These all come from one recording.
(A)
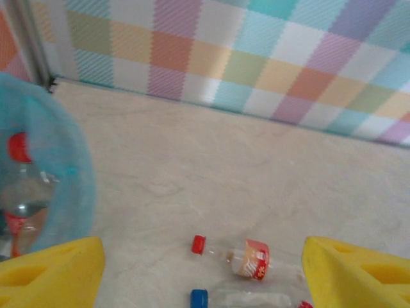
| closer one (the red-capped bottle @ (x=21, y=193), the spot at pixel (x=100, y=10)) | The red-capped bottle @ (x=21, y=193). |
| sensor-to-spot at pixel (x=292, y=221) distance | 540 mm. |
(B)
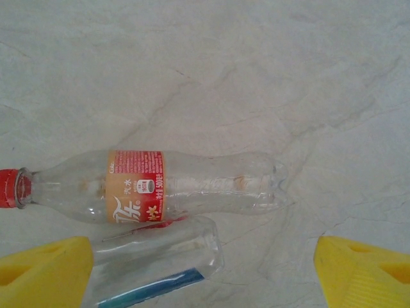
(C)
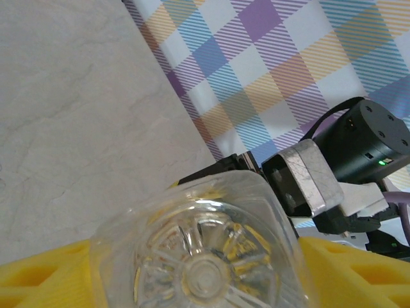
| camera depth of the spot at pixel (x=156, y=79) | 718 mm. |
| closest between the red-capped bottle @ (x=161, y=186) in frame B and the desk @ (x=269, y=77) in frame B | The red-capped bottle. |
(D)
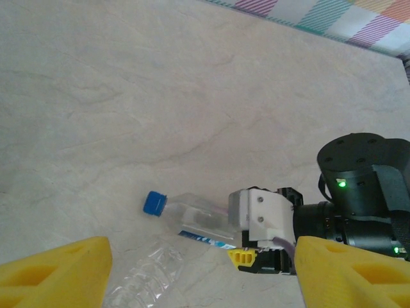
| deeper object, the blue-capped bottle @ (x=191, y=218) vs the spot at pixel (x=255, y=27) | The spot at pixel (x=255, y=27). |
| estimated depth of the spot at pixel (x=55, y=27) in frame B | 252 mm. |
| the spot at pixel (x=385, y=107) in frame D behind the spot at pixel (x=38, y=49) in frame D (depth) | 268 mm. |
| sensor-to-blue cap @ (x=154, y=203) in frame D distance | 327 mm. |
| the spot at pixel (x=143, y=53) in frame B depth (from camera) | 273 mm. |
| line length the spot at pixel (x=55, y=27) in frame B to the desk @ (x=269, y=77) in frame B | 242 mm. |
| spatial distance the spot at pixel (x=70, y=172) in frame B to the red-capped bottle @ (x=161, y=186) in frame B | 78 mm. |
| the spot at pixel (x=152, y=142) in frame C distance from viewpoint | 606 mm. |
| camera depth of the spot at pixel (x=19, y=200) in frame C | 358 mm. |
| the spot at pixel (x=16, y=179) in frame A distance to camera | 271 mm. |
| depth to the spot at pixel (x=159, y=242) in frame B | 211 mm. |
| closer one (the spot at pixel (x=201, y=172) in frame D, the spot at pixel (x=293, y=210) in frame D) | The spot at pixel (x=293, y=210) in frame D. |
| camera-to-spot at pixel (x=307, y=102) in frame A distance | 670 mm. |
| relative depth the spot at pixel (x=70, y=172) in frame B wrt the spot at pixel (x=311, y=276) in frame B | -83 mm. |
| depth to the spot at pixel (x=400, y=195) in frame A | 659 mm. |
